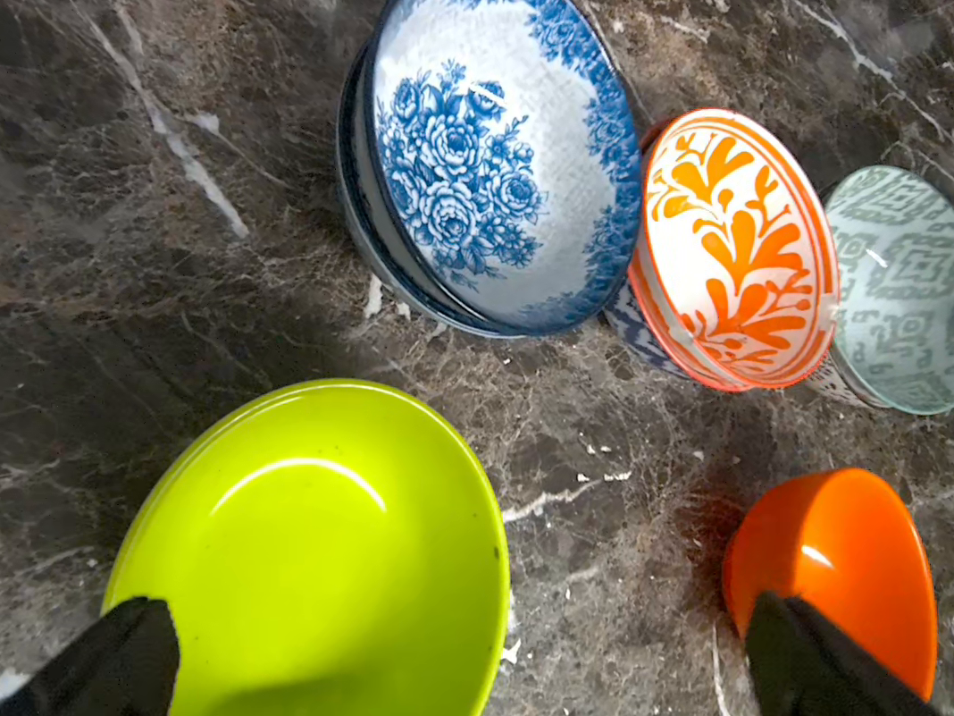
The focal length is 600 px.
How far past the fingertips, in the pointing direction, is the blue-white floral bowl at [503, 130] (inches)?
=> 7.2
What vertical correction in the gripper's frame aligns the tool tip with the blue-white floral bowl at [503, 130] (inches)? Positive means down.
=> -1.2
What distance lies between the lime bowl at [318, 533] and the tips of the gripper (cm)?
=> 12.2
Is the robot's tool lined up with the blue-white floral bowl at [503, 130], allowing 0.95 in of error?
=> No.
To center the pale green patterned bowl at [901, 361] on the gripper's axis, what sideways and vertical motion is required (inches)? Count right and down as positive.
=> (9.3, 3.6)
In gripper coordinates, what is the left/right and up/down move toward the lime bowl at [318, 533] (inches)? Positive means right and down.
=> (-1.9, 2.9)
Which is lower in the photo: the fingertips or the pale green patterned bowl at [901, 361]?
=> The fingertips.
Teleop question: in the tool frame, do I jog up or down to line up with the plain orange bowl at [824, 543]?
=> down
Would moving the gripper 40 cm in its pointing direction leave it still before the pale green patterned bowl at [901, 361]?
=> No.
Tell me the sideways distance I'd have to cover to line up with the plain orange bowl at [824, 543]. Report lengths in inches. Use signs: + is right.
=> 7.5
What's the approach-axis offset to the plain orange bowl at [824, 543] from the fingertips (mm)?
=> 159
